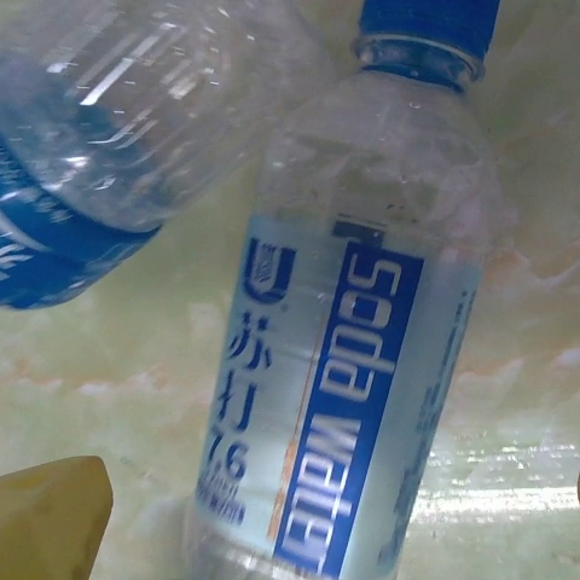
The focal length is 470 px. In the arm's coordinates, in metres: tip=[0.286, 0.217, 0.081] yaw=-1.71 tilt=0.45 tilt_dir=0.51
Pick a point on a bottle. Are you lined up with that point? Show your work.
Bottle: pixel (377, 216)
Spot straight below the gripper: (353, 457)
Gap right in the image ~ 0.006 m
Gap up in the image ~ 0.050 m
Image right, in the arm's axes = (cos(yaw), sin(yaw)) = (cos(-1.71), sin(-1.71)) = (-0.139, -0.990)
Image up, in the arm's axes = (-sin(yaw), cos(yaw)) = (0.990, -0.139)
Move = gap right * image right + gap up * image up = 0.006 * (-0.139, -0.990) + 0.050 * (0.990, -0.139) = (0.049, -0.013) m
New position = tip + move = (0.286, 0.217) + (0.049, -0.013) = (0.335, 0.204) m
Distance to move = sqrt(0.049**2 + (-0.013)**2) = 0.051 m
Lined up (within 0.02 m)? 0.051 >= 0.02, so no
